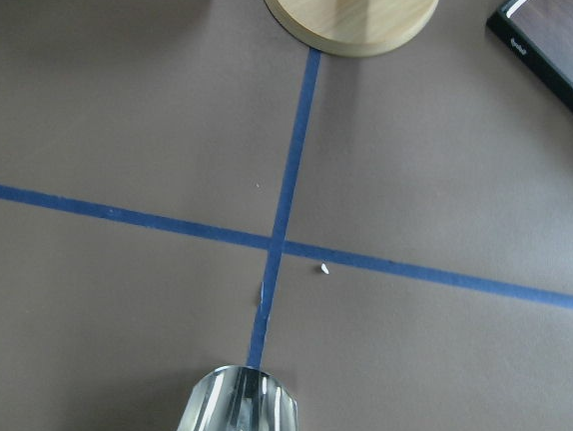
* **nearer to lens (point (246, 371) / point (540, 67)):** Point (246, 371).
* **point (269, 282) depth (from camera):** 13.2 inches.
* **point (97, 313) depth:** 12.6 inches.
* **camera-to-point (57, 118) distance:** 13.2 inches.
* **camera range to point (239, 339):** 12.9 inches.
